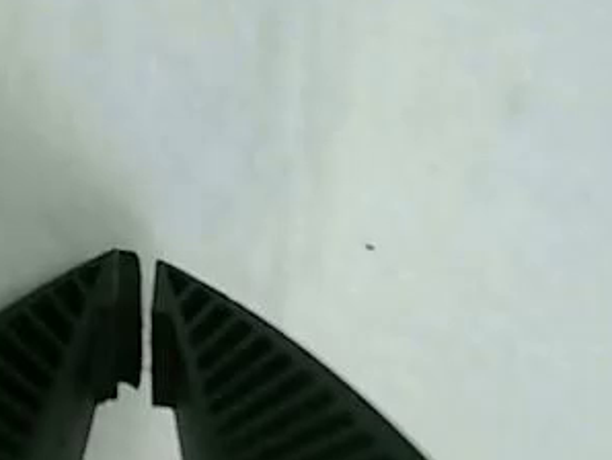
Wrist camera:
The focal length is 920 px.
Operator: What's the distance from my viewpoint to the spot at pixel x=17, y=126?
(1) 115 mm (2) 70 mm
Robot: 1
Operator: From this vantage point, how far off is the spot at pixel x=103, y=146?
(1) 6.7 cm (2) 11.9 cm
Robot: 2
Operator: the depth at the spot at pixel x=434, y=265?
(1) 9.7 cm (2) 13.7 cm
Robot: 2
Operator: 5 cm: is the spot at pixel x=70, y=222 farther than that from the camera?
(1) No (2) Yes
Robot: 2
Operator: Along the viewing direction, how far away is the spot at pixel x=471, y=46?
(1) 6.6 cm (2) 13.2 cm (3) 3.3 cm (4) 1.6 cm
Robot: 2
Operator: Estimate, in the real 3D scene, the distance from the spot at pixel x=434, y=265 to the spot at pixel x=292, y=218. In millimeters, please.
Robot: 22 mm.
